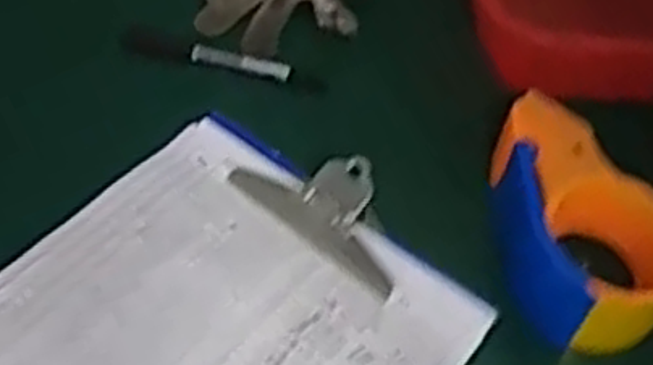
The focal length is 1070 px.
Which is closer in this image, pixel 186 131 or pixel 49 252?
pixel 49 252

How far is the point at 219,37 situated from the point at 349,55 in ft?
0.299

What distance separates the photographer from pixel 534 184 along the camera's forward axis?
598 millimetres

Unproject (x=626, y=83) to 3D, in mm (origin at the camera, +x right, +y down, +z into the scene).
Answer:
(185, -62, 663)

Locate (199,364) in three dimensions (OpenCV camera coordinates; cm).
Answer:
(-6.6, 9.5, 56.1)

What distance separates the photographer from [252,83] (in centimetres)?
72.2

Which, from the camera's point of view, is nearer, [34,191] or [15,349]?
[15,349]

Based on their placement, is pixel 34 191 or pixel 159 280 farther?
pixel 34 191

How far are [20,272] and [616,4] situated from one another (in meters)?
0.453

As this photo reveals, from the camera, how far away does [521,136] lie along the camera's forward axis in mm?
621

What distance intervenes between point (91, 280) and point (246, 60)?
0.201 meters

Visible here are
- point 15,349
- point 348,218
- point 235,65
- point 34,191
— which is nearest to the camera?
point 15,349

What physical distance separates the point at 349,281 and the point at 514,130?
0.132m

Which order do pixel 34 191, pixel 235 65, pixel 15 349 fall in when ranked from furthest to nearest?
pixel 34 191 → pixel 235 65 → pixel 15 349

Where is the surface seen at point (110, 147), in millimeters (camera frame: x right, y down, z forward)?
(-160, -26, 790)

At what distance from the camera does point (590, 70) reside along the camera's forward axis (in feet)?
2.120

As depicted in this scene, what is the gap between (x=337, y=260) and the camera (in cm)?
61.2

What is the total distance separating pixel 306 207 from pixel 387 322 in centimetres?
8.4

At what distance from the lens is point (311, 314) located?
587 millimetres

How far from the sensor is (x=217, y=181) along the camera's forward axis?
2.105 ft

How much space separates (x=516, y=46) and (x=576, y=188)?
0.105 m

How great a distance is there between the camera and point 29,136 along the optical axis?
2.585ft

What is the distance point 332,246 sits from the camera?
61.6 centimetres
